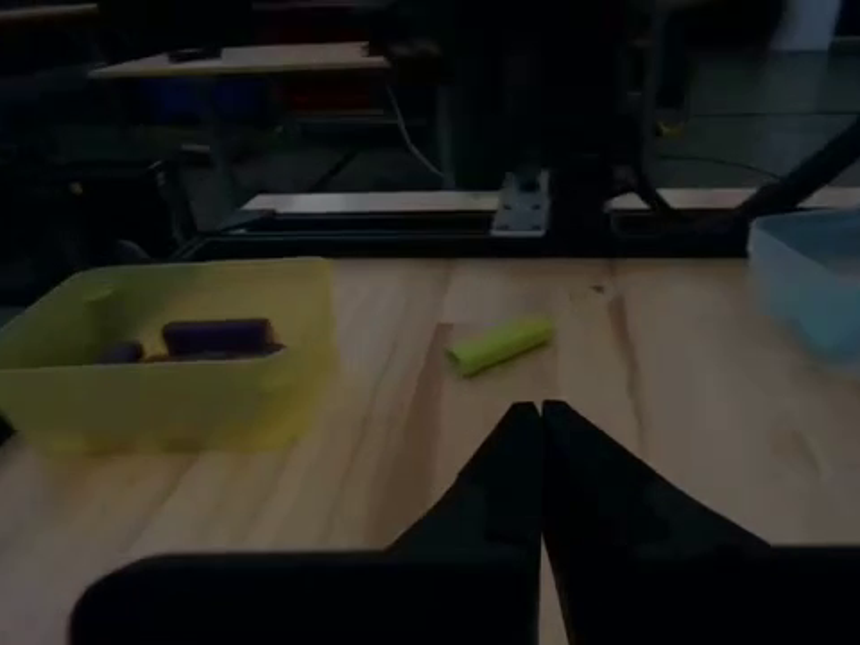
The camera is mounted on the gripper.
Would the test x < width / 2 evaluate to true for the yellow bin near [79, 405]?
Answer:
yes
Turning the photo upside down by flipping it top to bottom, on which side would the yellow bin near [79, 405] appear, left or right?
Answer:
left
